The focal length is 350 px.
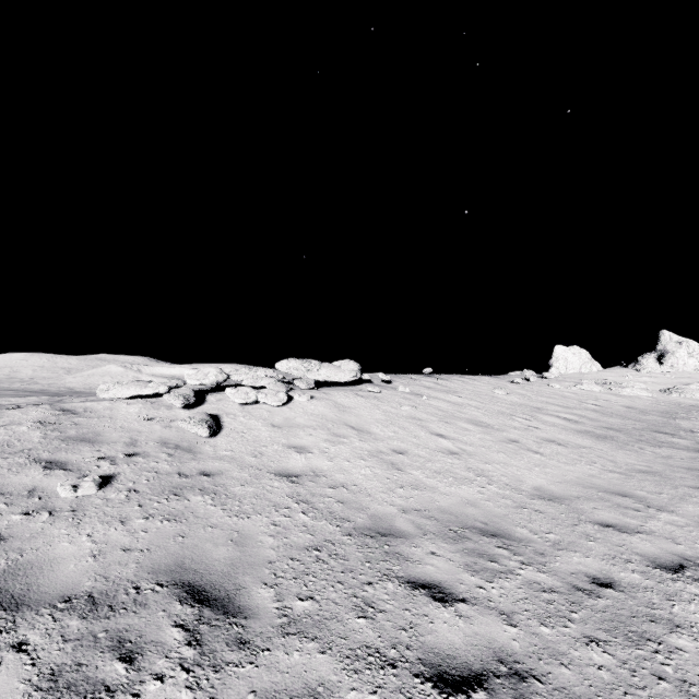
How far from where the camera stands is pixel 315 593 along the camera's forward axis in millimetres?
3578

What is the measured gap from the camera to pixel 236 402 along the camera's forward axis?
369 inches

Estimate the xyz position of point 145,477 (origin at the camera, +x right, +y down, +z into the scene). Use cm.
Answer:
(-322, 203, 553)

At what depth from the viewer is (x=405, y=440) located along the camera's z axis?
28.8 feet

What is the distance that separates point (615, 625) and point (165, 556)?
487 cm

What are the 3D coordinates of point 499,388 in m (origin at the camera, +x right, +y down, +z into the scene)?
(7.21, 1.86, 16.78)

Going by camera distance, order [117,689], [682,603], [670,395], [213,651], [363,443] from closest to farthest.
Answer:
[117,689]
[213,651]
[682,603]
[363,443]
[670,395]

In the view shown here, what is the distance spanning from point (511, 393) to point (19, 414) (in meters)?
17.4

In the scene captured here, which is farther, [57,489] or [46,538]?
[57,489]

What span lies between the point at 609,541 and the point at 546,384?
1530 centimetres

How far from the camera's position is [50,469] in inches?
211

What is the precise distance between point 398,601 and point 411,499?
8.48 ft

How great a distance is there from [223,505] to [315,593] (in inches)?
83.5

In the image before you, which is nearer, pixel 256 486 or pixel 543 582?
pixel 543 582

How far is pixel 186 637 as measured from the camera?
287cm

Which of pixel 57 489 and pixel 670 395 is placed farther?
pixel 670 395

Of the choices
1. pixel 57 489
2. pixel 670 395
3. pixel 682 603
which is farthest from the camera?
pixel 670 395

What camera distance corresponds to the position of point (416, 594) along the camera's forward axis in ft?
12.4

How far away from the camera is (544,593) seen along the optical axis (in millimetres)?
4090

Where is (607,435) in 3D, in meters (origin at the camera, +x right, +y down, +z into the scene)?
(8.85, 2.94, 11.98)

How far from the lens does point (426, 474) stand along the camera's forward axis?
23.6 ft

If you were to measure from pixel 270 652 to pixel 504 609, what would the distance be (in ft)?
8.11

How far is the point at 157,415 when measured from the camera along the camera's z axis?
841 cm
